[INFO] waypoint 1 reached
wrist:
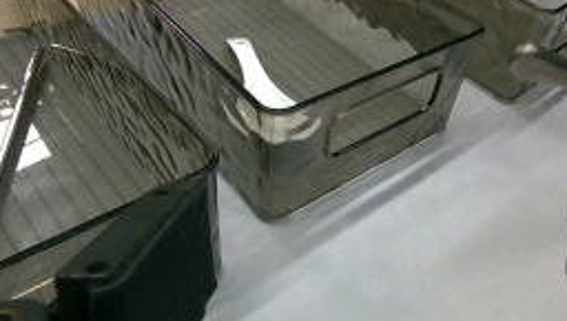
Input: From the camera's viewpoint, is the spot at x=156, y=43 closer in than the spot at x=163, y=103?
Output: No
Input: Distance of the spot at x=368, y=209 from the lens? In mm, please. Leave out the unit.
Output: 263
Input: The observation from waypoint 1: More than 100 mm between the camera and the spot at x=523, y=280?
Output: Yes
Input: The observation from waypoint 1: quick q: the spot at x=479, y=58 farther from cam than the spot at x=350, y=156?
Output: Yes
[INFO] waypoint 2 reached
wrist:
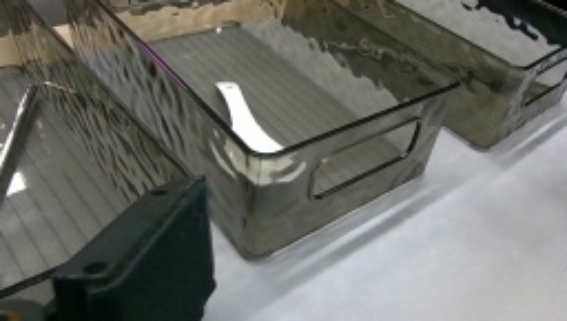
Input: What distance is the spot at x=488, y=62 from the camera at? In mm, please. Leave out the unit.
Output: 325
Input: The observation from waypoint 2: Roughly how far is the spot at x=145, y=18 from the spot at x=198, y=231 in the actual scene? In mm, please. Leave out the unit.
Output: 372
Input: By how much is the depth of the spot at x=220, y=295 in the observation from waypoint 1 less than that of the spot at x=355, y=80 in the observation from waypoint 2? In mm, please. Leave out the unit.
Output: 140
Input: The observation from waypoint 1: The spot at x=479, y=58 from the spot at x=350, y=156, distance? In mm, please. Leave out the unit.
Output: 155
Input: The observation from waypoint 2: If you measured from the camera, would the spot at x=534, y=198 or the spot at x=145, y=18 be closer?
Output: spot at x=534, y=198
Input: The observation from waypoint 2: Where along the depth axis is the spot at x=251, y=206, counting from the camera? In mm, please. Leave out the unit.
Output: 237
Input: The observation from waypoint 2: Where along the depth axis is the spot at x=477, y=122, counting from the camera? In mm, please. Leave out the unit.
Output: 353
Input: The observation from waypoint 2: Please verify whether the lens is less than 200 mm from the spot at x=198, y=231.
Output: Yes
